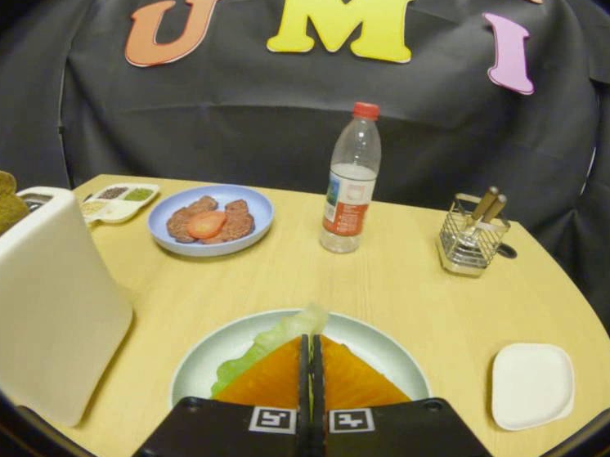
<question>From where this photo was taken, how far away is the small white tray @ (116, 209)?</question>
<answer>0.385 metres</answer>
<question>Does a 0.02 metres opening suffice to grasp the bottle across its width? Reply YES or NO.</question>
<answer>NO</answer>
